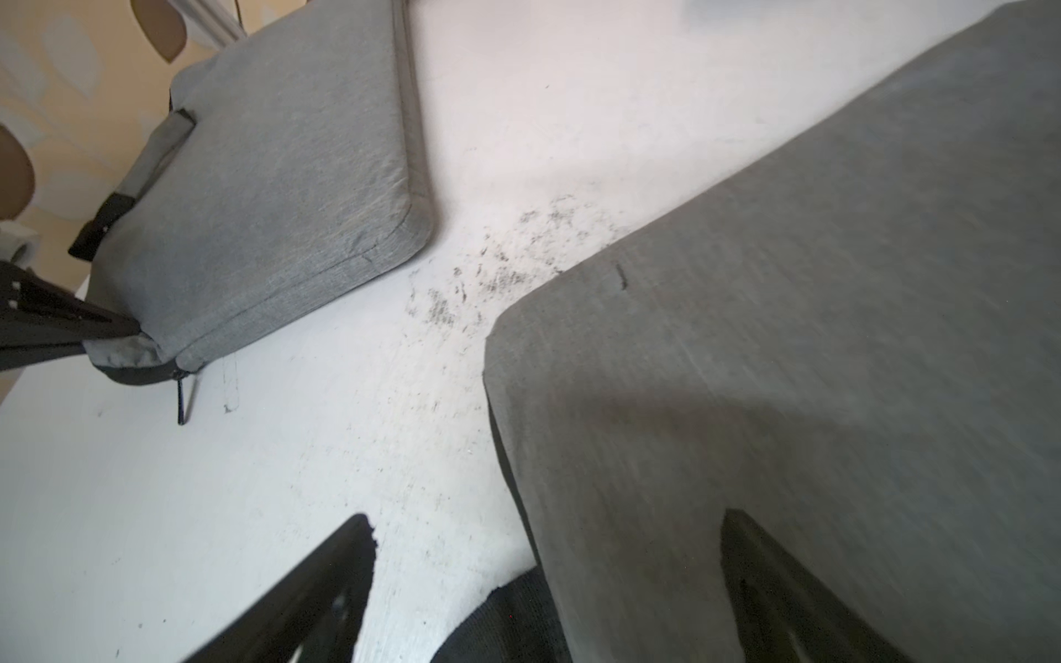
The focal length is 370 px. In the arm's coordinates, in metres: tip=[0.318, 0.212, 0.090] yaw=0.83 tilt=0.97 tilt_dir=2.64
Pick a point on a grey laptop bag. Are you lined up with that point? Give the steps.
Grey laptop bag: pixel (270, 203)
Going straight down, the gripper lands at: (583, 538)
Error right in the picture ≈ -0.244 m
Error up in the picture ≈ 0.225 m
Picture right, in the arm's axes = (cos(yaw), sin(yaw)) = (cos(0.83), sin(0.83)) = (0.675, 0.738)
Picture up, in the arm's axes = (-sin(yaw), cos(yaw)) = (-0.738, 0.675)
Move = error right · picture right + error up · picture up = -0.244 · (0.675, 0.738) + 0.225 · (-0.738, 0.675) = (-0.331, -0.028) m
Target = tip + move = (0.318, 0.212) + (-0.331, -0.028) = (-0.013, 0.184) m
Length of the move = √((-0.331)² + (-0.028)²) = 0.332 m
Lined up (within 0.02 m)? 0.332 ≥ 0.02, so no
